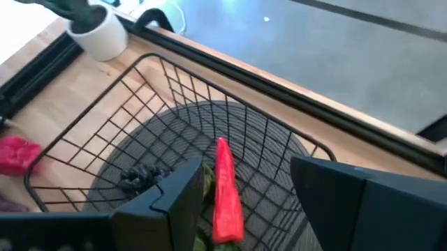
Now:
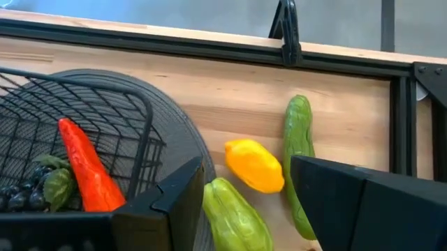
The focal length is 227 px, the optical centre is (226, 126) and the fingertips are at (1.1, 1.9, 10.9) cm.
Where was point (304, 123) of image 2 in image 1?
out of view
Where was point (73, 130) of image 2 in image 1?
[227, 150]
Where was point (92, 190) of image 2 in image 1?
[227, 207]
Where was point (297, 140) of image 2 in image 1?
out of view
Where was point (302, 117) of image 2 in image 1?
out of view
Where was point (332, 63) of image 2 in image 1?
out of view
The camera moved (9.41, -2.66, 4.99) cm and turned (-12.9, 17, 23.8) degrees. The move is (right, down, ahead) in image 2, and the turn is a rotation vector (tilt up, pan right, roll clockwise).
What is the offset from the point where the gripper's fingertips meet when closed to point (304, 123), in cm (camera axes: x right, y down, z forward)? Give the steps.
Same point in image 1: out of view, so can't triangulate
Depth ≈ 27.0 cm
Right of the camera = (x - centre x) * depth / focal length = (304 - 226) * 27.0 / 227 = 9.3 cm
Down from the camera = (y - centre y) * depth / focal length = (123 - 126) * 27.0 / 227 = -0.4 cm
From the fingertips = (right, down, depth) - fingertips = (9.3, -0.4, 27.0) - (1.1, 1.9, 10.9) = (8.2, -2.3, 16.1) cm
Would the fingertips close on that exact spot? no
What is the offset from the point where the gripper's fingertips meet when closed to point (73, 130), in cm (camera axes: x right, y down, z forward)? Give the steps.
Same point in image 1: (227, 150)
Lens distortion: small
With the camera's turn undone = (227, 150) rotated by (12.9, -17, -23.8) degrees = (159, 112)
Shift in x = 159 - 73 = 86 px
Pixels from centre = 159 - 226 = -67 px
Depth = (focal length * move right - pixels from centre * move ahead) / shift = (227 * 9.41 - (-67) * 4.99) / 86 = (2136.07 - (-334.33)) / 86 = 2470.4 / 86 = 28.7 cm
Right of the camera ≈ -19.6 cm
Down from the camera ≈ 0.5 cm
From the fingertips = (right, down, depth) - fingertips = (-19.6, 0.5, 28.7) - (1.1, 1.9, 10.9) = (-20.7, -1.4, 17.8) cm
Would the fingertips close on that exact spot? no
